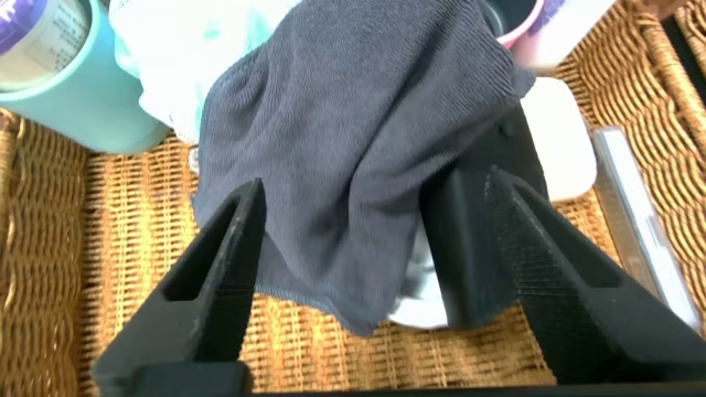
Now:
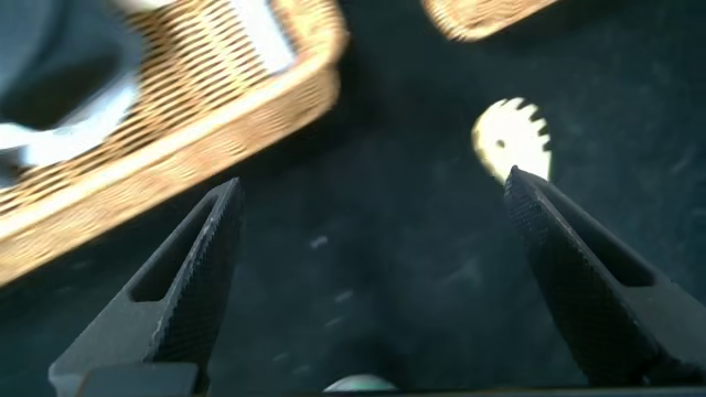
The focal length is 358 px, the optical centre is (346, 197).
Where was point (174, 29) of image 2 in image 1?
hidden
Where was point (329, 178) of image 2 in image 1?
out of view
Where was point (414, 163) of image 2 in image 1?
out of view
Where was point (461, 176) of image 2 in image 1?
out of view
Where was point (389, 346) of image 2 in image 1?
out of view
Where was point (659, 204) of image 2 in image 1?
out of view
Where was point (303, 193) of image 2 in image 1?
out of view
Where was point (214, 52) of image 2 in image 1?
hidden
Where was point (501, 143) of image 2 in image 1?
out of view
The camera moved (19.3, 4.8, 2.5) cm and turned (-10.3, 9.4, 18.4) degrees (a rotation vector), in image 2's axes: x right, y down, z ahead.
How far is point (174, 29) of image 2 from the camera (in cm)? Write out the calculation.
Match in image 1: hidden, so can't triangulate
Depth ≈ 23.3 cm
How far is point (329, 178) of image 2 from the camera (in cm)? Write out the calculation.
Match in image 1: out of view, so can't triangulate
Depth ≈ 23.2 cm
